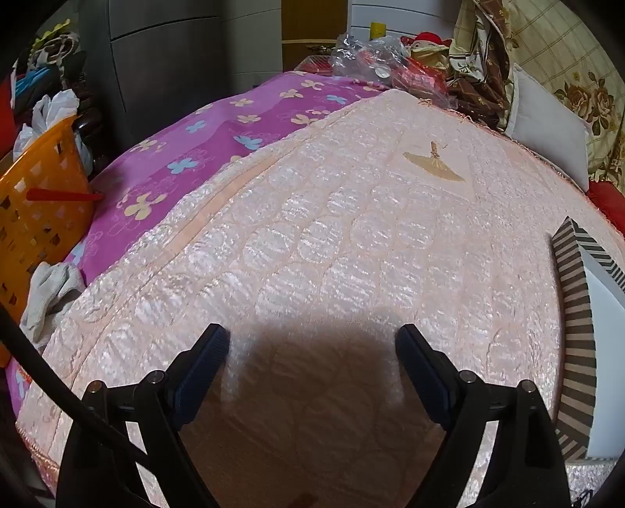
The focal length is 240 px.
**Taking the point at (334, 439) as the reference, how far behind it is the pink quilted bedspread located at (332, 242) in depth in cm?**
About 6.8 cm.

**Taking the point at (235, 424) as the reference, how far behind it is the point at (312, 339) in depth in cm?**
About 2.8 cm.

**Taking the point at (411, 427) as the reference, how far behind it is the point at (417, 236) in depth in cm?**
About 7.3 cm.

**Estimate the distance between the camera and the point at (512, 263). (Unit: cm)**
About 14.6 cm.

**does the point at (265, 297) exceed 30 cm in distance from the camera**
No.

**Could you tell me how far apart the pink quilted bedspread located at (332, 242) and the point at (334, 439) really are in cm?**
About 11.4 cm.

